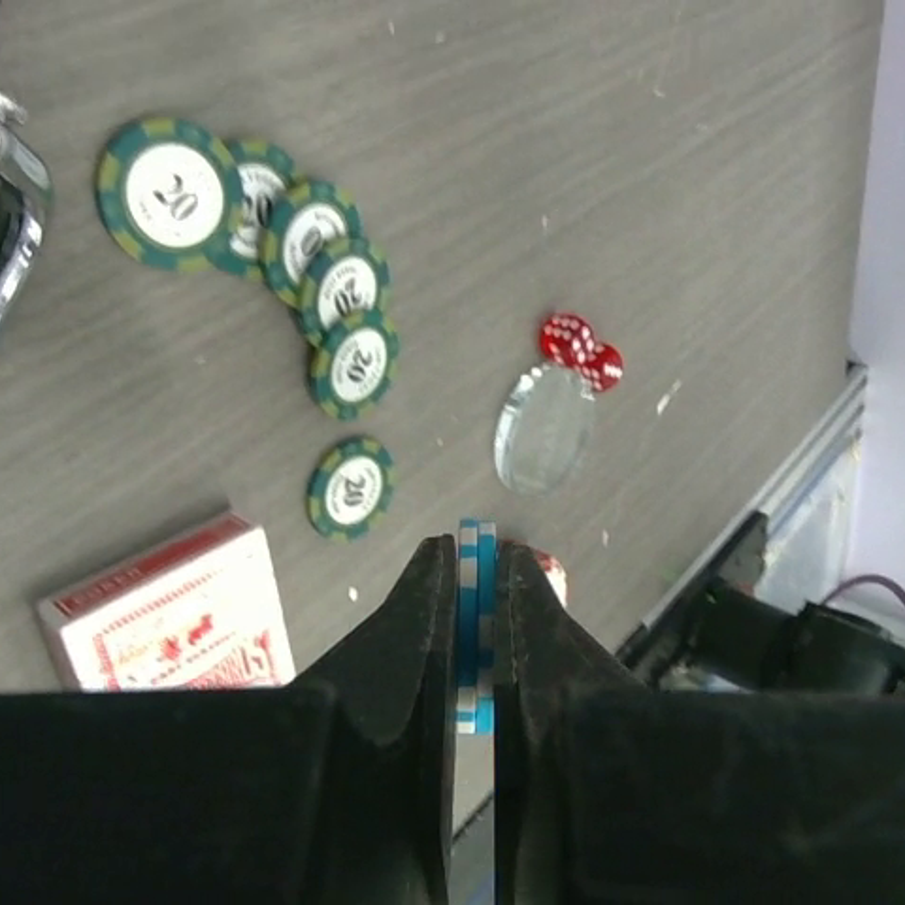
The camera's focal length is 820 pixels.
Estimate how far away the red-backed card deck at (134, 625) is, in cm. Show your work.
Actual span ≈ 6.9 cm
Edges: (49, 644), (277, 594)
Span in pixels = √((277 - 49)² + (644 - 594)²) = 233 px
Depth = focal length × actual span / span in pixels = 820 × 6.9 / 233 = 24.3 cm
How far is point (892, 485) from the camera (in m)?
0.79
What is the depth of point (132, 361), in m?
0.23
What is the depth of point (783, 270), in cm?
54.7
